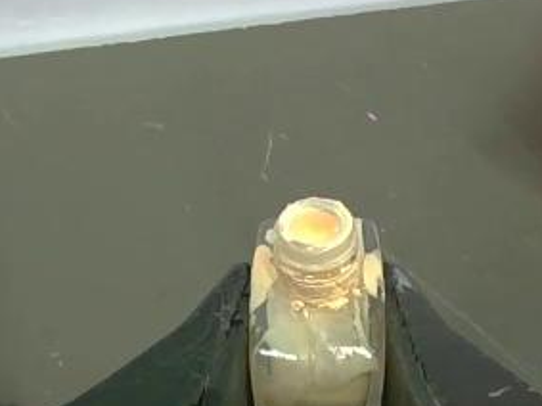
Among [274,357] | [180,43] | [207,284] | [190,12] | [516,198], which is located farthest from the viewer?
[190,12]

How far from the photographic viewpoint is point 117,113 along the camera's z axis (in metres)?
0.47

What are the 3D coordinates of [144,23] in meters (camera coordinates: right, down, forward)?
(-0.093, -0.132, 0.556)

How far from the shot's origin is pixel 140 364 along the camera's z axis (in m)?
0.10

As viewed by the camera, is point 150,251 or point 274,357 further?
point 150,251

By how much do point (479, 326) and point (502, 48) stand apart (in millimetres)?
264

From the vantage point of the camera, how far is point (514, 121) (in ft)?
1.60

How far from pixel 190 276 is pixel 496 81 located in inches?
10.70

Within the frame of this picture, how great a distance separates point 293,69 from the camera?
51.1 cm

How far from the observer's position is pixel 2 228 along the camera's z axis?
394 mm

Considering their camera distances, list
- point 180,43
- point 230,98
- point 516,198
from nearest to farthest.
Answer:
point 516,198 < point 230,98 < point 180,43

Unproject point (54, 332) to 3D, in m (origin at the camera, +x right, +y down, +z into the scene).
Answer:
(-0.099, 0.059, 0.351)

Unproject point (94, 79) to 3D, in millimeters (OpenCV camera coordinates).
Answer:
(-114, -80, 490)

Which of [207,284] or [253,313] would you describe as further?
[207,284]

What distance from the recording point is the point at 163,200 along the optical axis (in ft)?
1.36

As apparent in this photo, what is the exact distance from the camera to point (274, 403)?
0.11 m

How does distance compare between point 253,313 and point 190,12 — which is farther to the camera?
point 190,12

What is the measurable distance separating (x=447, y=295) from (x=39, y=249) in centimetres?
20.8

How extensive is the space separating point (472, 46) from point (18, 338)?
0.38 m

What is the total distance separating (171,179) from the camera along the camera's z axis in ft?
1.40

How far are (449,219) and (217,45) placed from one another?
214 millimetres

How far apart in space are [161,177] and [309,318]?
1.070 feet

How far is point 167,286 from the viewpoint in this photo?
1.223 ft
